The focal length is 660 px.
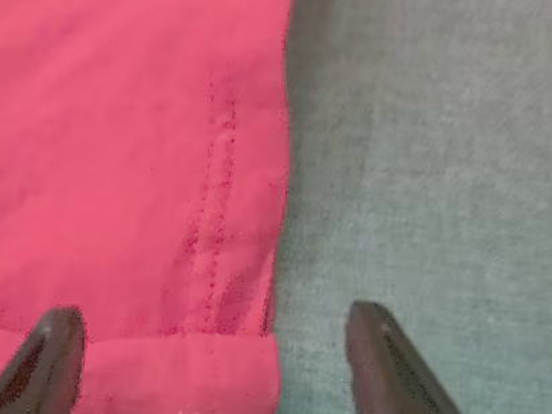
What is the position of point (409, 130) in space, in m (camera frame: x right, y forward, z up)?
(0.029, 0.152, 0.017)

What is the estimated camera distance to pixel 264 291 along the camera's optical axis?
0.13m

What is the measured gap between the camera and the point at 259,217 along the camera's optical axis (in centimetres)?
13.1

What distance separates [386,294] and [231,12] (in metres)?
0.07

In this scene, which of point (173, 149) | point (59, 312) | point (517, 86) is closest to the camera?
point (59, 312)

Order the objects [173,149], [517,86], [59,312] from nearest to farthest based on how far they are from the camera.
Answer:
1. [59,312]
2. [173,149]
3. [517,86]

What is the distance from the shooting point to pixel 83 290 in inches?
5.05

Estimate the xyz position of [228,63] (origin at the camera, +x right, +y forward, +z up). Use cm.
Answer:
(-1.0, 13.4, 2.8)

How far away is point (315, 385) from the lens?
0.425 feet

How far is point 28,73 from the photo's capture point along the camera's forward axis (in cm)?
15.3

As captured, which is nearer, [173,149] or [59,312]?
[59,312]

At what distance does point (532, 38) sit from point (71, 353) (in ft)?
0.42

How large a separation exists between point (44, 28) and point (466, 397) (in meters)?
0.12

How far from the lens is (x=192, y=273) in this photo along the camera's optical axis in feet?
0.42

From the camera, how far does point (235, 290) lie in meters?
0.13

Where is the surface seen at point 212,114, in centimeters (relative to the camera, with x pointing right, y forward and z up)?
(-1.3, 13.5, 1.9)

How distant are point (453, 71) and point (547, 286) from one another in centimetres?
5.3

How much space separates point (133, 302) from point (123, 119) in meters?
0.04

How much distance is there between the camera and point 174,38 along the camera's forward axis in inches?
5.62

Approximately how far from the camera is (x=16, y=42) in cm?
15.7

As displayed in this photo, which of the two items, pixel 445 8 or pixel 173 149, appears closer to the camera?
pixel 173 149

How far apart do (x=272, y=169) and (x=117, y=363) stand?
48 mm
